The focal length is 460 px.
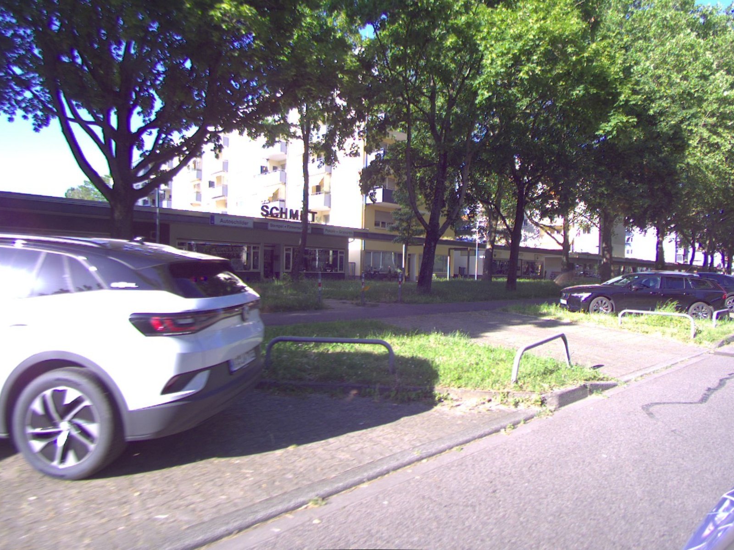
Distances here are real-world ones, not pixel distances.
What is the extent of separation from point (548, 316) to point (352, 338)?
22.6ft

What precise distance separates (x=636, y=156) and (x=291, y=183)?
3138 cm

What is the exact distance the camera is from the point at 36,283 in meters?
3.23

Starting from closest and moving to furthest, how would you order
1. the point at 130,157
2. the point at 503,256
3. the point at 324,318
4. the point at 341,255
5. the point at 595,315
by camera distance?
the point at 324,318 → the point at 130,157 → the point at 595,315 → the point at 341,255 → the point at 503,256

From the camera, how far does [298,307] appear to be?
11.6 metres

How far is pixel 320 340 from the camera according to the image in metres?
7.65

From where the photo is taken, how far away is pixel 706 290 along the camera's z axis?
13369mm

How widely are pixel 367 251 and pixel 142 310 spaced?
33871 millimetres

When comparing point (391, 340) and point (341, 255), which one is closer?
point (391, 340)

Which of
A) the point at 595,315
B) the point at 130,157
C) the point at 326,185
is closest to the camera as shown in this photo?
the point at 130,157

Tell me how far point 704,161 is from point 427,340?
2346 centimetres

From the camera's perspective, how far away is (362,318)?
32.3 feet

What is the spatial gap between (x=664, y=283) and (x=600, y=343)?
255 inches

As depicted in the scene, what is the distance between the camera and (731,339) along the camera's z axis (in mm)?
10109

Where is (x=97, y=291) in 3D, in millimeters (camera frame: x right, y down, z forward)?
(-1889, 113, 3218)

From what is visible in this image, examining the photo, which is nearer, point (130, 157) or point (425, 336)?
point (425, 336)

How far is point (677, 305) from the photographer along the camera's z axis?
11.7m

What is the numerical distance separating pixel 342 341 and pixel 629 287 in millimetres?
9982

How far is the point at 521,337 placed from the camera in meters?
8.89

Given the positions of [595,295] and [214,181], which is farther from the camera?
[214,181]

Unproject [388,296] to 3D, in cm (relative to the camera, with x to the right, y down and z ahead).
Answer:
(75, 70, 1547)

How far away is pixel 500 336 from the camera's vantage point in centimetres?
871

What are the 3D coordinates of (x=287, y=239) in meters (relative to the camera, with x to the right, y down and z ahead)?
(-5.08, -2.20, 29.26)
